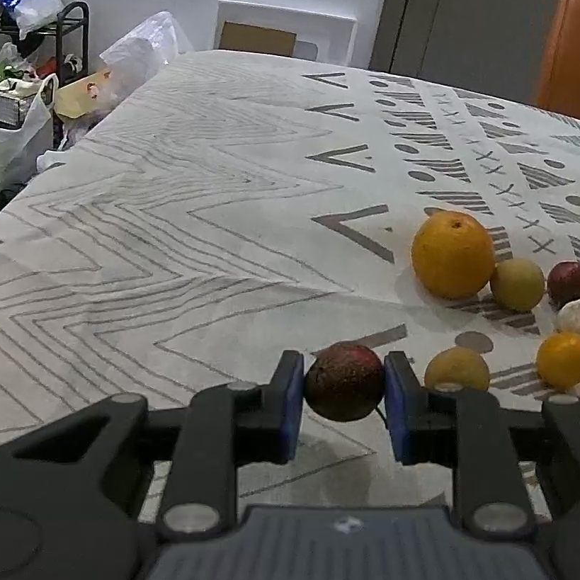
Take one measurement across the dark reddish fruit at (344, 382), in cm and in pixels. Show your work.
Physical span: about 2.2 cm
Opposite edges: (344, 342), (344, 422)
Span in the image = 422 - 342 = 80 px
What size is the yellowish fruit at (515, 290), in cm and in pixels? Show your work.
Physical span: about 2.7 cm
Opposite edges: (509, 309), (527, 258)
Span in the image = sqrt((527 - 509)^2 + (309 - 258)^2) = 54 px
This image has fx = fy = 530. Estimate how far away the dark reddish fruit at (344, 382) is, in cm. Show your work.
Distance = focal length * physical span / span in the image = 530 * 2.2 / 80 = 14.6 cm
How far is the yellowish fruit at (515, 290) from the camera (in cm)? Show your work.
Distance = focal length * physical span / span in the image = 530 * 2.7 / 54 = 26.5 cm
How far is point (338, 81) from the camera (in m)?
0.484
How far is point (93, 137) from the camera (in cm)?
31.5
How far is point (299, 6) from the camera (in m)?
1.594
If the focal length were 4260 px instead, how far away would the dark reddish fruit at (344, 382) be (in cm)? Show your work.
Distance = focal length * physical span / span in the image = 4260 * 2.2 / 80 = 117.2 cm
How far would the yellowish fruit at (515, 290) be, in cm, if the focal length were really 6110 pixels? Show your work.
Distance = focal length * physical span / span in the image = 6110 * 2.7 / 54 = 305.5 cm
